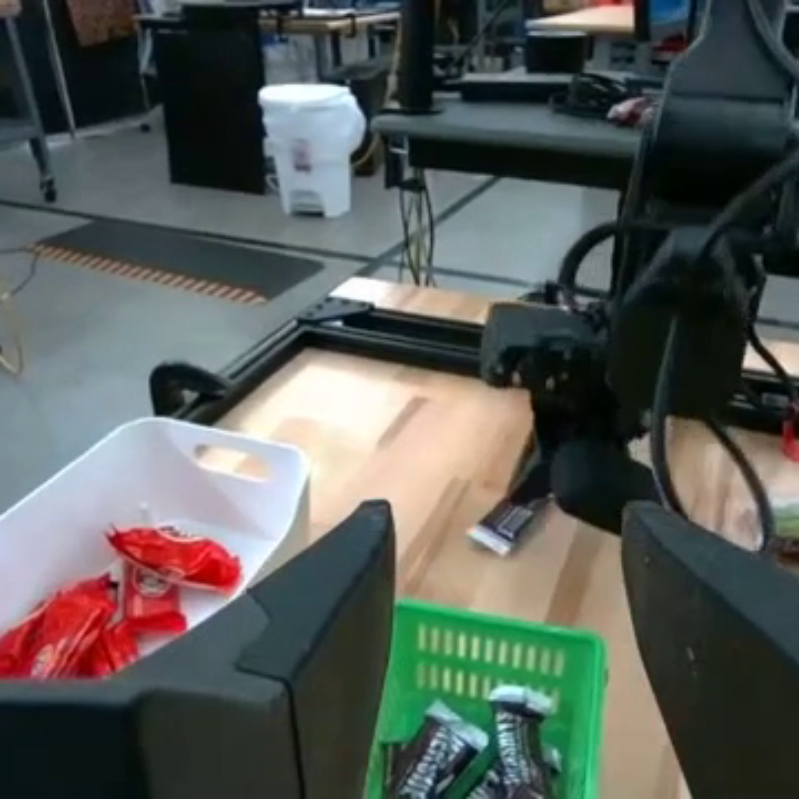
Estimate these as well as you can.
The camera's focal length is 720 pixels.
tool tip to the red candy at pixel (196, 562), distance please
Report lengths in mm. 366 mm
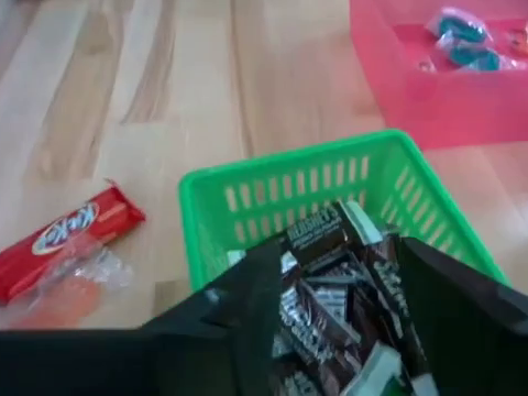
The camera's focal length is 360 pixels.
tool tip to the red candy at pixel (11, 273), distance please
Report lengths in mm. 171 mm
